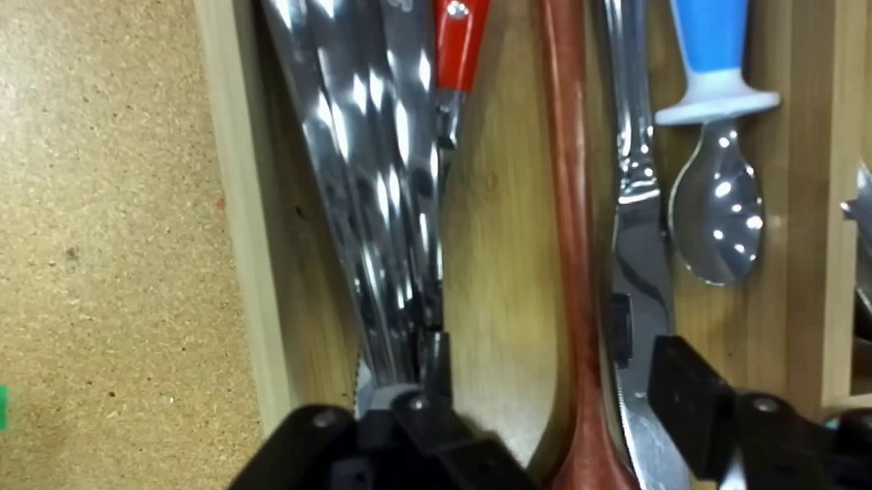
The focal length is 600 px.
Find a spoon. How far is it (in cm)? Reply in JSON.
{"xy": [716, 198], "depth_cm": 15.6}
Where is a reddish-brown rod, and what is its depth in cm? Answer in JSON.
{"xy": [593, 475], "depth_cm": 17.1}
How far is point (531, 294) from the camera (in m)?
0.173
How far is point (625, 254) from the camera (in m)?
0.162
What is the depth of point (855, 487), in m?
0.114
